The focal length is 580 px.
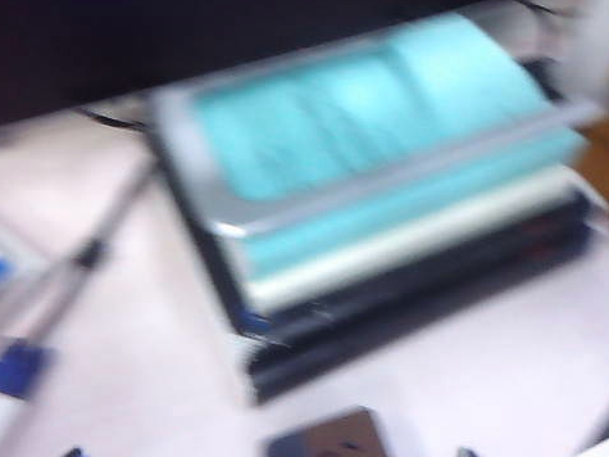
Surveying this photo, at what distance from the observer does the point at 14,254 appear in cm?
42.6

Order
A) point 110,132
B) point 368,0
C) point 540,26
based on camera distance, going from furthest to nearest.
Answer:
point 540,26, point 110,132, point 368,0

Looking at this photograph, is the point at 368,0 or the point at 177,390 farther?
the point at 177,390

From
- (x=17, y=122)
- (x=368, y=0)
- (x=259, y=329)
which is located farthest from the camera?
(x=259, y=329)

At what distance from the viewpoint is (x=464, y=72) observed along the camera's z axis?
432 mm

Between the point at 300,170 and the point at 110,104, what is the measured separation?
12.7cm

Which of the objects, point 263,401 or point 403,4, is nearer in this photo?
point 403,4

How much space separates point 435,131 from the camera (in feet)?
1.301

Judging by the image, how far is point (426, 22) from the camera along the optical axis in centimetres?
34.1

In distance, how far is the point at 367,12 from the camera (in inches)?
12.33

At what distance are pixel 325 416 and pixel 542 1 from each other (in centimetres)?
48.6

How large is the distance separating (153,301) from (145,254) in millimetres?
41

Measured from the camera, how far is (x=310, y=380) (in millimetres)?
387

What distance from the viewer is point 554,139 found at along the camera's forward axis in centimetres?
40.1

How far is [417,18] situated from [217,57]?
0.401ft

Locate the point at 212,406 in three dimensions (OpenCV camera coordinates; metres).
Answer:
(-0.059, 0.114, 0.379)

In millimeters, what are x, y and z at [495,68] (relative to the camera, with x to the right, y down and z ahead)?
(146, -122, 438)

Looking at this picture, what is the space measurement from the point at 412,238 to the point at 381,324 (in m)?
0.061

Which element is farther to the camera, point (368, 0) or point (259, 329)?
point (259, 329)

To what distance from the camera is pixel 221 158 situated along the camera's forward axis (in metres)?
0.373

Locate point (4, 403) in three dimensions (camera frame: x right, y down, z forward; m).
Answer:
(-0.180, 0.105, 0.360)

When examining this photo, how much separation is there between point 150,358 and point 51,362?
63mm

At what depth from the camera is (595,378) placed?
0.402m
